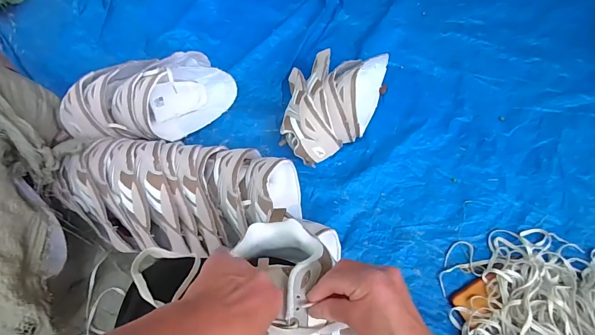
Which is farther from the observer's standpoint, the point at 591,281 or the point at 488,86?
the point at 488,86

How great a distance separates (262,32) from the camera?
966 millimetres

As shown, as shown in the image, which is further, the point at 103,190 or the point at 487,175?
the point at 487,175

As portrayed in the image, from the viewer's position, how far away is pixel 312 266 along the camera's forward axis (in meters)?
0.338

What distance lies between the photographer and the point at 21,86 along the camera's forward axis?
2.189 ft

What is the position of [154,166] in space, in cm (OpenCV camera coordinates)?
(-26.5, -0.2, 64.8)

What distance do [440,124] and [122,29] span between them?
898 mm

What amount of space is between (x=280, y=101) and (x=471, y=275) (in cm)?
58.1

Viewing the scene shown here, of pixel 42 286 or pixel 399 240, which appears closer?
pixel 42 286

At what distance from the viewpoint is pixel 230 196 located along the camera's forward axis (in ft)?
2.105

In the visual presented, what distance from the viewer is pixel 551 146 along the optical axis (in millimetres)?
788

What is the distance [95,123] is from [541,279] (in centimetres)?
93.1

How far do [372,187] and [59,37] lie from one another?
37.67 inches

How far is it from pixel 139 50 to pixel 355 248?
2.512 ft

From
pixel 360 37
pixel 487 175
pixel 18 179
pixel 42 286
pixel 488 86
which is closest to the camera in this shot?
pixel 42 286

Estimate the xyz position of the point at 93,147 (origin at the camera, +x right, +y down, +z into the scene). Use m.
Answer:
(-0.398, -0.039, 0.678)

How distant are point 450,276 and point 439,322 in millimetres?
89

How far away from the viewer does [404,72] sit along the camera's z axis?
896 millimetres

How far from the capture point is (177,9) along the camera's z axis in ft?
3.281

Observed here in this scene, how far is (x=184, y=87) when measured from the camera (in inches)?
32.59

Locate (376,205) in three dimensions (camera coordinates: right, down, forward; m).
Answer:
(0.172, 0.083, 0.758)

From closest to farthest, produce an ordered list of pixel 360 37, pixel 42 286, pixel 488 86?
pixel 42 286 < pixel 488 86 < pixel 360 37

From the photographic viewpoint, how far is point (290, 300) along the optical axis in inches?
12.51
